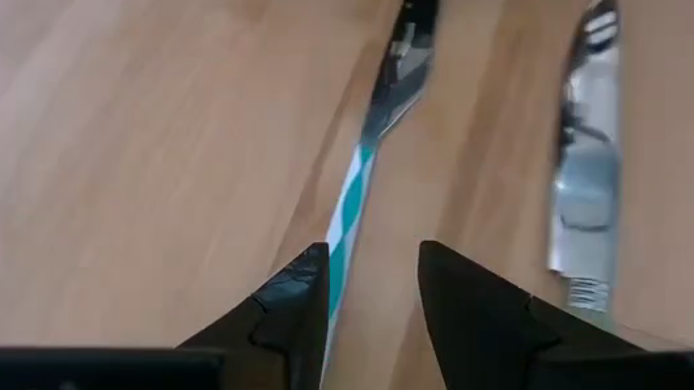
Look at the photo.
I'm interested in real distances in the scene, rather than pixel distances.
the point at 601,172 distance from the point at 236,208: 5 inches
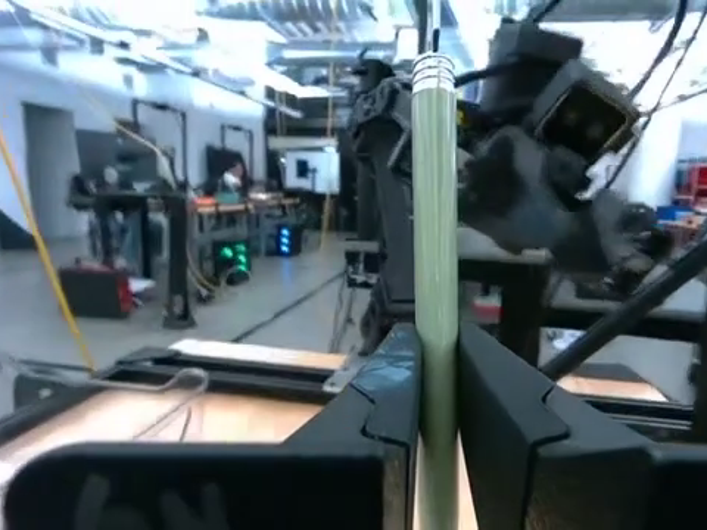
the point at 153,131 distance from the point at 701,78: 210 inches
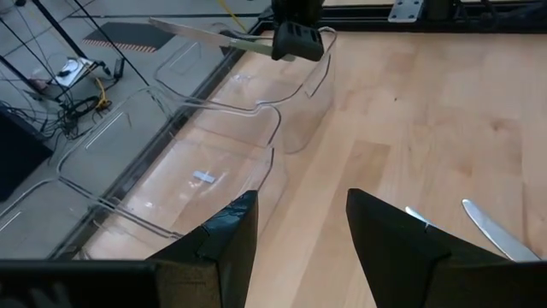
the point at 444,166 distance from the point at 176,189: 14 inches
